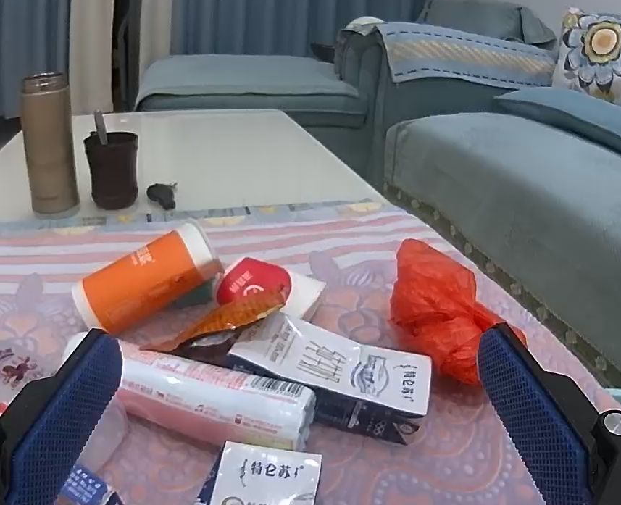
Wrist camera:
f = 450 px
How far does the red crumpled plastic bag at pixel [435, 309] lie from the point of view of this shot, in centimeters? 31.3 cm
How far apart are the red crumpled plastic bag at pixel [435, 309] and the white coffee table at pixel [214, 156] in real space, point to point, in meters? 0.592 m
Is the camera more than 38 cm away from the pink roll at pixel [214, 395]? no
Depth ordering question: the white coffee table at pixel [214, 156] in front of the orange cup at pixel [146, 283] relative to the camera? no
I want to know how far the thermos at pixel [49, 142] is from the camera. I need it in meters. 0.485 m
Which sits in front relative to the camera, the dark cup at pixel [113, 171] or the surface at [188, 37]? the dark cup at pixel [113, 171]
